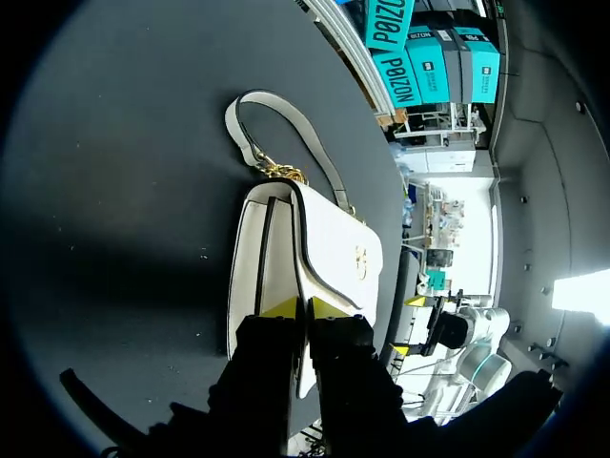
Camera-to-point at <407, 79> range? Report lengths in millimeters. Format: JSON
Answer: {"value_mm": 621}
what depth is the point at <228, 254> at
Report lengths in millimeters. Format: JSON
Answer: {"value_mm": 138}
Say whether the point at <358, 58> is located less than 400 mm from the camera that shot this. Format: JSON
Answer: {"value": false}
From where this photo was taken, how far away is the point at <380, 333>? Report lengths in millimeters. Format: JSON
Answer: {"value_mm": 549}
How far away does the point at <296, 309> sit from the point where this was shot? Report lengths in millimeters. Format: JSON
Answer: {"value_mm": 99}
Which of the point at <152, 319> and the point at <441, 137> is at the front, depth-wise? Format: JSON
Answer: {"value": "point at <152, 319>"}
